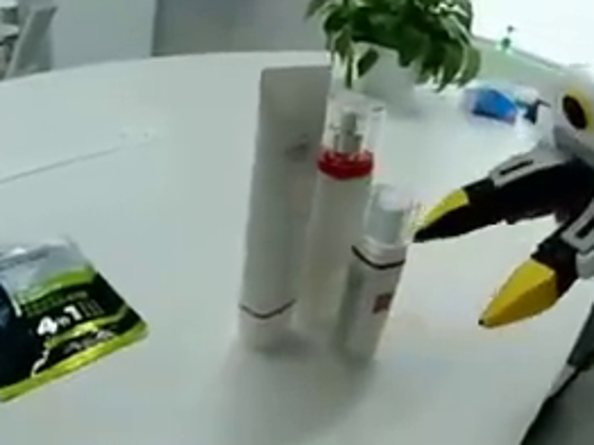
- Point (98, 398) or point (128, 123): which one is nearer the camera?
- point (98, 398)
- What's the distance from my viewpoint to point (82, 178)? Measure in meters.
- approx. 0.524 m
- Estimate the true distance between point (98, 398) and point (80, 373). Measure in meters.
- approx. 0.026 m
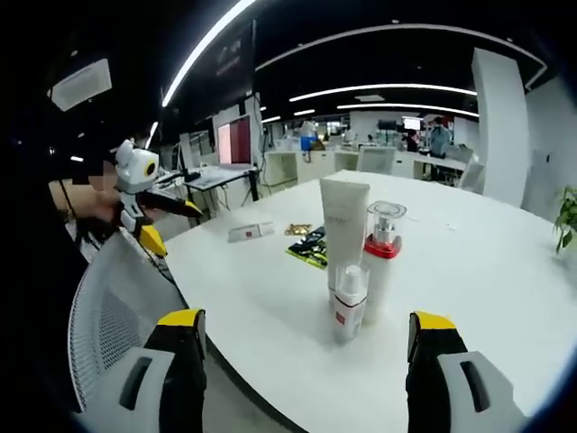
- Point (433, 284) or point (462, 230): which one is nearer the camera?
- point (433, 284)
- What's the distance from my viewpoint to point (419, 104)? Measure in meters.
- approx. 3.936 m
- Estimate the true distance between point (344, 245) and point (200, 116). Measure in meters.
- approx. 1.033 m
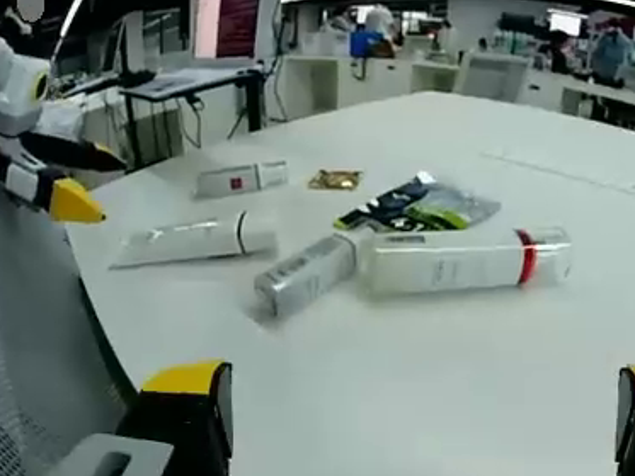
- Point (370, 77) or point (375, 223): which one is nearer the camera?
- point (375, 223)
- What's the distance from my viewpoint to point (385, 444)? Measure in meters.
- approx. 0.169 m
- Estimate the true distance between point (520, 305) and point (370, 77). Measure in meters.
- approx. 2.901 m
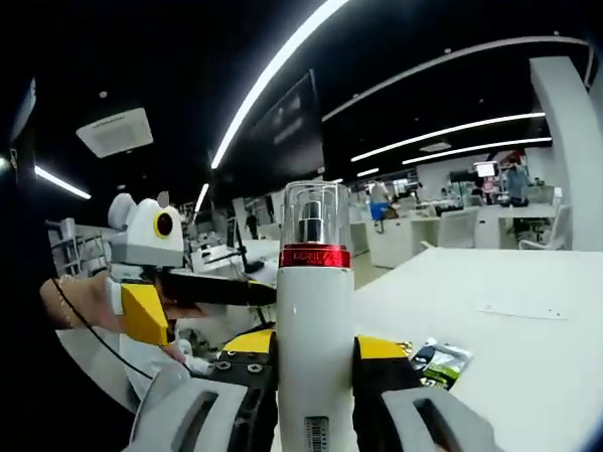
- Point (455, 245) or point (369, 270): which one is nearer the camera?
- point (455, 245)
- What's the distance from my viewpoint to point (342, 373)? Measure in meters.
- approx. 0.080 m
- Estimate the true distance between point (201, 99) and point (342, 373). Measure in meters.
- approx. 3.246 m
